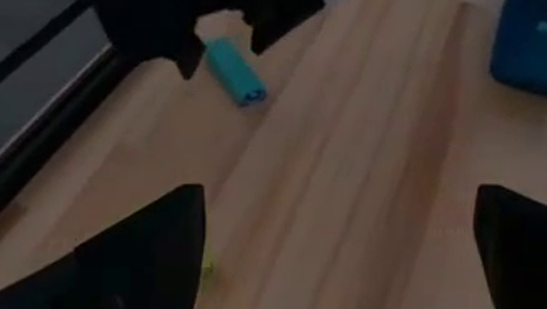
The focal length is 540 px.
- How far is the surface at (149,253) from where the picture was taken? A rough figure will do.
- about 8 cm
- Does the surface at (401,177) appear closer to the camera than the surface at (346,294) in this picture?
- no
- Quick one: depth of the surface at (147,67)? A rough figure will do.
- about 48 cm
